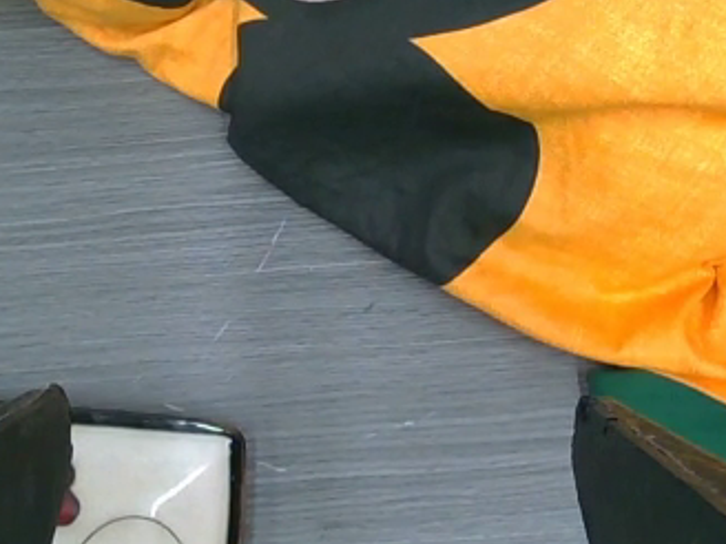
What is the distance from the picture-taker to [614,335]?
1.141 ft

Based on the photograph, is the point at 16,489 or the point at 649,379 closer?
the point at 16,489

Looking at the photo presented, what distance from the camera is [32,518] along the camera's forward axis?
128 millimetres

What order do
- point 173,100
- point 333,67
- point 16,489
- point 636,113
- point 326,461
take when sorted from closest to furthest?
point 16,489
point 636,113
point 333,67
point 326,461
point 173,100

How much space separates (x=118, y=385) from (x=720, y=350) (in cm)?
24.4

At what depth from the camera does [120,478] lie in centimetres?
33.5

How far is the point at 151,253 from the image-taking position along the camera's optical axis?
377 millimetres

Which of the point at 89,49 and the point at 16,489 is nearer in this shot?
the point at 16,489

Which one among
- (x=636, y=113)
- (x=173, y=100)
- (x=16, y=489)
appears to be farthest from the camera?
(x=173, y=100)

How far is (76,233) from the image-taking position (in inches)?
14.87

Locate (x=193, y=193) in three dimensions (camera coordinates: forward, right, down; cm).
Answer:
(38.6, -7.6, -3.5)

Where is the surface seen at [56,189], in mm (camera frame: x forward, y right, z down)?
(383, -137, -37)

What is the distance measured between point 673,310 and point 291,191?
16.6 cm

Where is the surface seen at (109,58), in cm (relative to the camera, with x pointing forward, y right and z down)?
(40.3, -11.8, -9.9)

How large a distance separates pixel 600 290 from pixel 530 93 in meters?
0.094

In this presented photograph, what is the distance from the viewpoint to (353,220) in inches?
14.57

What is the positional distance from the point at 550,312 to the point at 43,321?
8.37 inches

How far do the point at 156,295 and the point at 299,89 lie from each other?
0.108 metres

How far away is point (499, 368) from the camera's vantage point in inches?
14.55

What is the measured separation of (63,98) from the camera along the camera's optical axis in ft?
1.300

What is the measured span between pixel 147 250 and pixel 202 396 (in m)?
0.069

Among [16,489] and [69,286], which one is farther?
[69,286]

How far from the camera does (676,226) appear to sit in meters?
0.327
